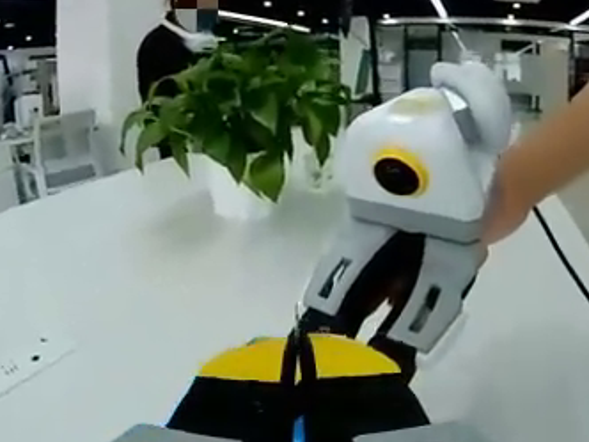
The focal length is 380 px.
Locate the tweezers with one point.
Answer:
(298,318)

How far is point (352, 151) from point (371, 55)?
73.11 inches

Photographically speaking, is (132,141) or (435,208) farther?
(132,141)

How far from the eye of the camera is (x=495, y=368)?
297mm

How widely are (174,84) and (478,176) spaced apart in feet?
2.022

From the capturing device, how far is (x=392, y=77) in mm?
5342

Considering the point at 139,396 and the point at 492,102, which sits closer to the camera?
the point at 492,102

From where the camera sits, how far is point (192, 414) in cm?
7.0

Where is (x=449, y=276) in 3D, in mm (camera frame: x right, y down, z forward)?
(75, 28, 171)

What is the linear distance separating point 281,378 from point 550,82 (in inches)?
246.64

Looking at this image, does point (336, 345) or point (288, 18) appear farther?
point (288, 18)

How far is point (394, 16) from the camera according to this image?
16.296ft

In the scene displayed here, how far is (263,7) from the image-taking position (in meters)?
4.747

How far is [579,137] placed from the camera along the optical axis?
0.638ft

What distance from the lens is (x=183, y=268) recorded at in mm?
513

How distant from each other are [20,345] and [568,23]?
6.606m

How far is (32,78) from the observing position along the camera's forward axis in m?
4.352

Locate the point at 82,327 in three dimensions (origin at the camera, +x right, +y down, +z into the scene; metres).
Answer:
(-0.241, 0.130, 0.371)
